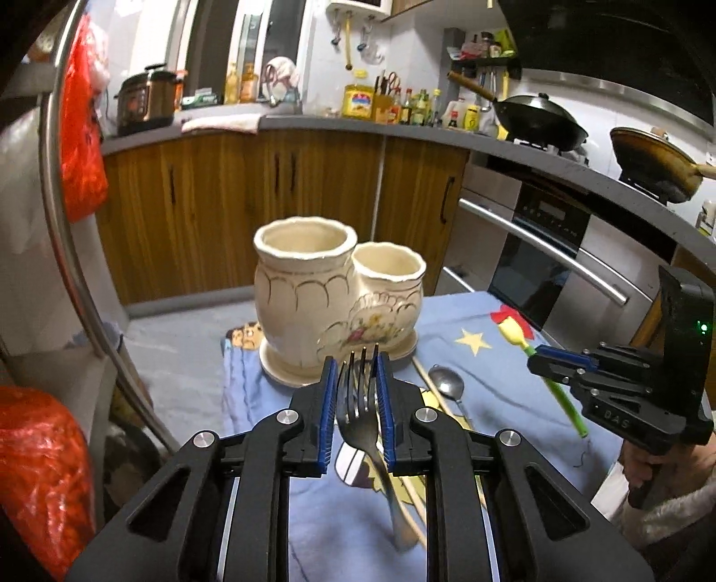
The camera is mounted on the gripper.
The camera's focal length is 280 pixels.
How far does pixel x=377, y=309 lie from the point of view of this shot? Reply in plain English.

The camera is 10.0 in from pixel x=377, y=309.

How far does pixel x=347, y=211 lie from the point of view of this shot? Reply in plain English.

The camera is 44.9 in from pixel x=347, y=211.

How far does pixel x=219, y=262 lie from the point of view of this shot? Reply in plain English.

The camera is 40.4 in from pixel x=219, y=262.

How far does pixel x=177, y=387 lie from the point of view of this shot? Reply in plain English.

The camera is 29.9 in from pixel x=177, y=387.

